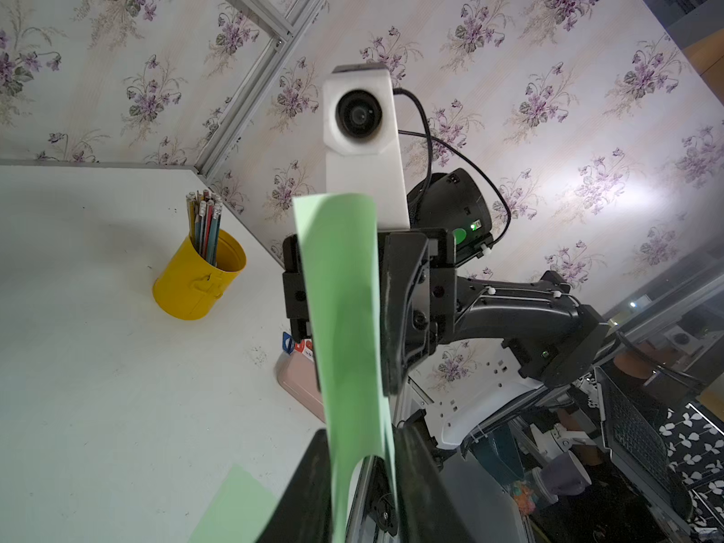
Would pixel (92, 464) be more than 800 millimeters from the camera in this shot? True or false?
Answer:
false
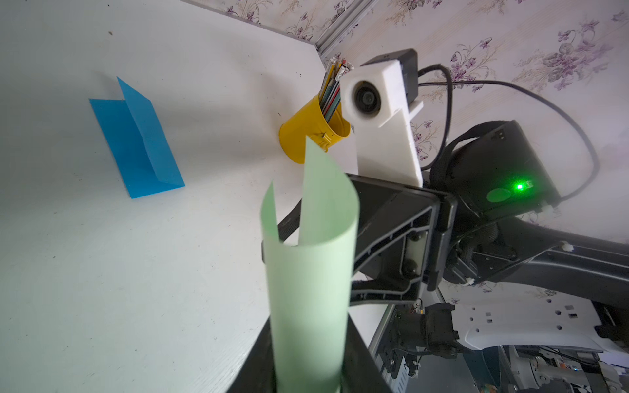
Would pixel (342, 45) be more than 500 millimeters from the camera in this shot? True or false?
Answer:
true
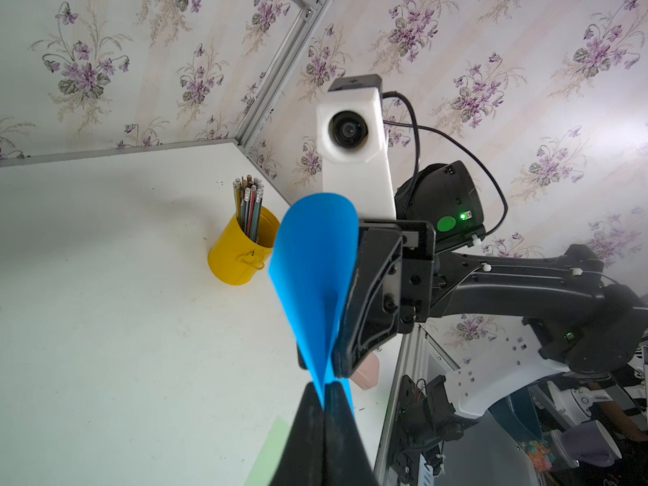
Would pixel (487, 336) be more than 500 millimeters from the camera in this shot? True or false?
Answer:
true
